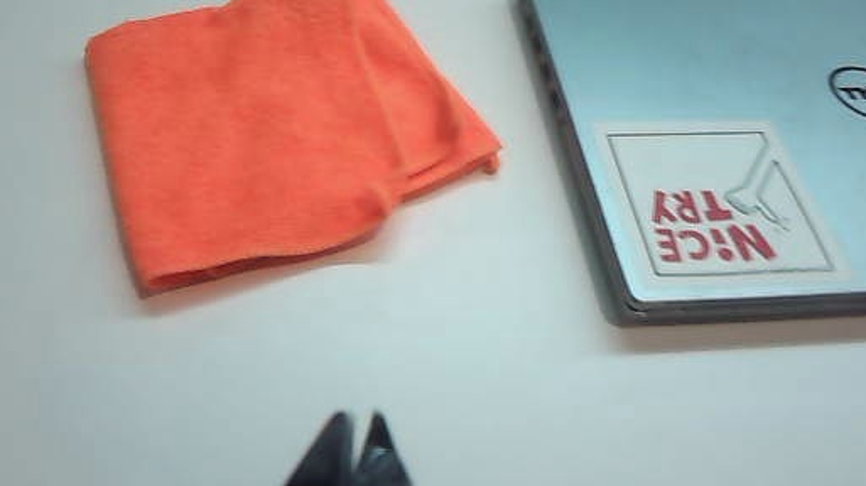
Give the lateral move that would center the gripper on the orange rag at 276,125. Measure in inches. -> 2.6 inches to the left
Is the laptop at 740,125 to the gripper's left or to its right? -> right
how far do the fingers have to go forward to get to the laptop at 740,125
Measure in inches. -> about 10.3 inches
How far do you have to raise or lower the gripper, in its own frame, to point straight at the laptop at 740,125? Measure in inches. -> 3.7 inches down
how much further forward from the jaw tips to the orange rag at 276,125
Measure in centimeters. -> about 24.5 centimeters
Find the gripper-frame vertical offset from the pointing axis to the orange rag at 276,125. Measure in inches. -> 3.4 inches down
